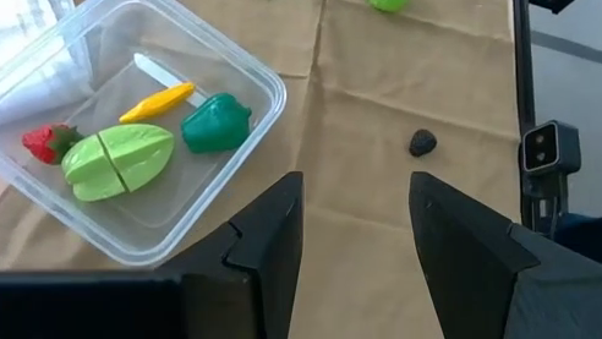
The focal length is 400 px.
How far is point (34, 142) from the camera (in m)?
0.291
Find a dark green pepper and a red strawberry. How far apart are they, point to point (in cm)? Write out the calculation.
Dark green pepper: at (215, 127), depth ≈ 31.7 cm
Red strawberry: at (52, 138), depth ≈ 29.2 cm
Offset across the image ≈ 11.6 cm
Depth offset = 31.7 − 29.2 = 2.5 cm
Straight-line distance = √(offset across the image² + depth offset²) = √(11.6² + 2.5²) = 11.9 cm
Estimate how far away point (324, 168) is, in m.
0.360
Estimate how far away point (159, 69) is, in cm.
36.2
